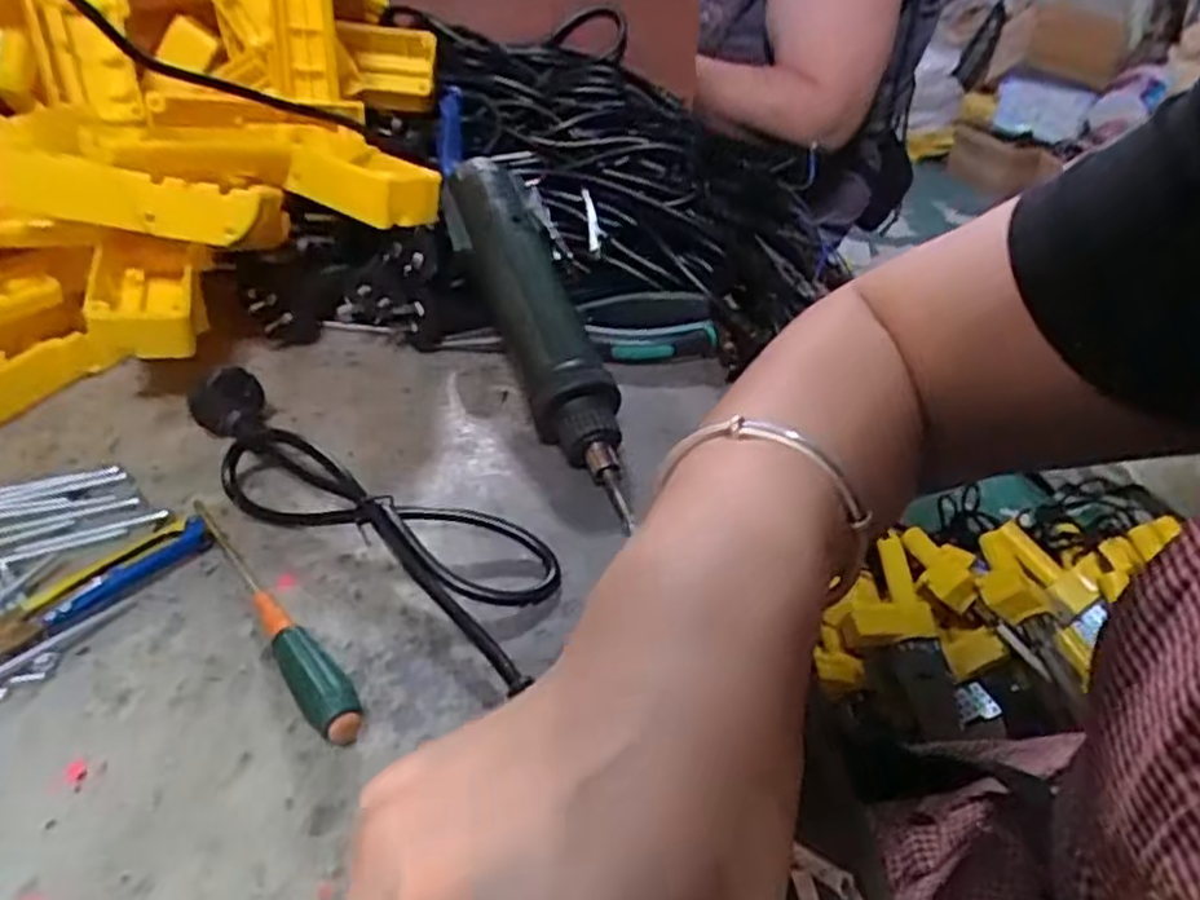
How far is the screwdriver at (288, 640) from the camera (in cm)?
32.2
